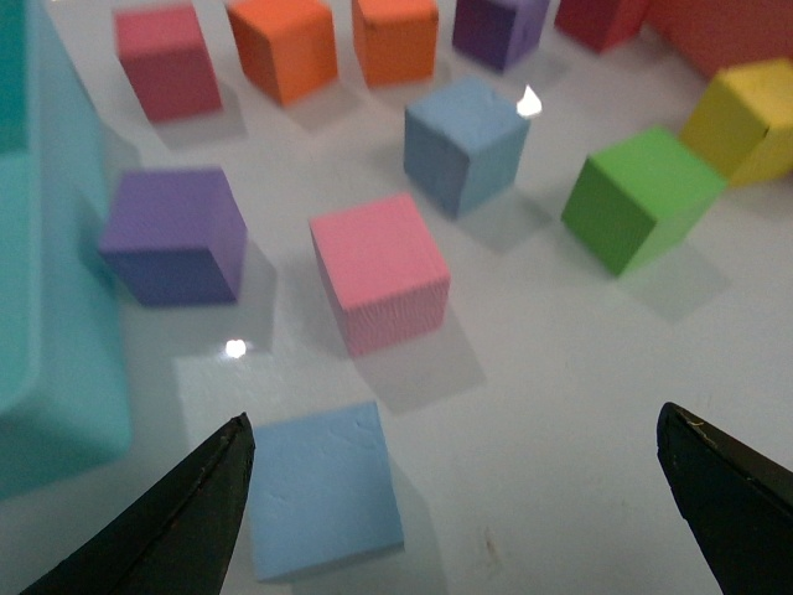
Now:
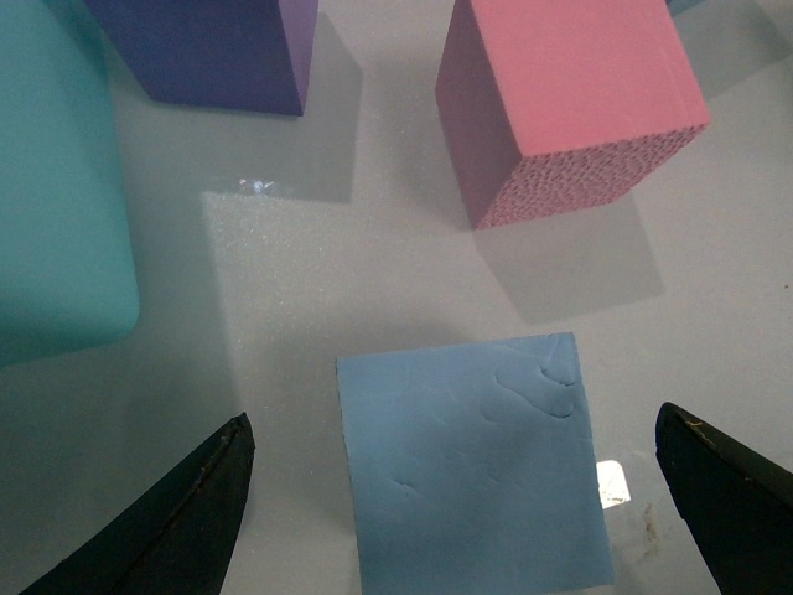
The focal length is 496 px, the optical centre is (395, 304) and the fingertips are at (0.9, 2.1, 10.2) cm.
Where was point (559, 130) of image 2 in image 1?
[362, 292]
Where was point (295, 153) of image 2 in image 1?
[233, 325]
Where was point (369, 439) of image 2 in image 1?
[258, 474]
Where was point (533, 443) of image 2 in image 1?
[352, 464]
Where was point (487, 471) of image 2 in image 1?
[325, 483]
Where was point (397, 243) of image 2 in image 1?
[301, 373]
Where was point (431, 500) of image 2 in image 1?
[293, 503]
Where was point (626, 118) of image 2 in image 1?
[400, 279]
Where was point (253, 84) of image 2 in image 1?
[203, 289]
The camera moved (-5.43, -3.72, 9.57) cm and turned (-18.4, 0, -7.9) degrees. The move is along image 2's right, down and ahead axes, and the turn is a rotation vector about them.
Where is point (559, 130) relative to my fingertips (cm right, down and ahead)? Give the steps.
In image 1: (362, 292)
Lens distortion: small
With the camera's turn undone = (362, 292) rotated by (18.4, 0, 7.9) degrees = (374, 121)
Parallax in x = 374 - 559 = -185 px
Pixels from centre = 374 - 395 = -21 px
Depth = (focal length * move right - pixels from centre * move ahead) / parallax = (496 * (-5.43) - (-21) * 9.57) / (-185) = (-2693.28 - (-200.97)) / (-185) = -2492.31 / (-185) = 13.5 cm
Right of the camera = (x - centre x) * depth / focal length = (559 - 395) * 13.5 / 496 = 4.5 cm
Down from the camera = (y - centre y) * depth / focal length = (130 - 304) * 13.5 / 496 = -4.7 cm
Offset = (right, down, depth) - fingertips = (4.5, -4.7, 13.5) - (0.9, 2.1, 10.2) = (3.6, -6.8, 3.3) cm
Would the fingertips close on that exact spot? no
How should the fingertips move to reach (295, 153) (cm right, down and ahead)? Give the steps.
In image 1: (233, 325)
Lens distortion: small
With the camera's turn undone = (233, 325) rotated by (18.4, 0, 7.9) degrees = (235, 138)
Parallax in x = 235 - 295 = -60 px
Pixels from centre = 235 - 395 = -160 px
Depth = (focal length * move right - pixels from centre * move ahead) / parallax = (496 * (-5.43) - (-160) * 9.57) / (-60) = (-2693.28 - (-1531.2)) / (-60) = -1162.08 / (-60) = 19.4 cm
Right of the camera = (x - centre x) * depth / focal length = (295 - 395) * 19.4 / 496 = -3.9 cm
Down from the camera = (y - centre y) * depth / focal length = (153 - 304) * 19.4 / 496 = -5.9 cm
Offset = (right, down, depth) - fingertips = (-3.9, -5.9, 19.4) - (0.9, 2.1, 10.2) = (-4.8, -8.0, 9.2) cm
Would the fingertips close on that exact spot? no
